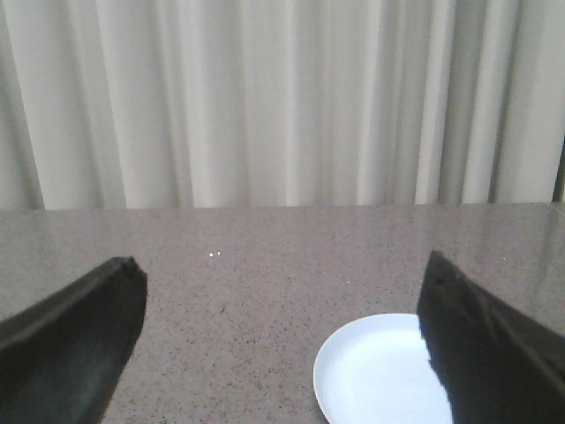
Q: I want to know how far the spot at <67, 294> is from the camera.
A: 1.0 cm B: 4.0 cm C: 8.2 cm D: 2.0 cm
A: C: 8.2 cm
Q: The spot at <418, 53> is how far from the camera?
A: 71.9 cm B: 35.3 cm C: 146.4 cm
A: A: 71.9 cm
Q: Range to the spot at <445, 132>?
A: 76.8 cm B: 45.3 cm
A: A: 76.8 cm
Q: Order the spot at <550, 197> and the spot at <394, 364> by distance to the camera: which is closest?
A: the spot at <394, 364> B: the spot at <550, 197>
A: A: the spot at <394, 364>
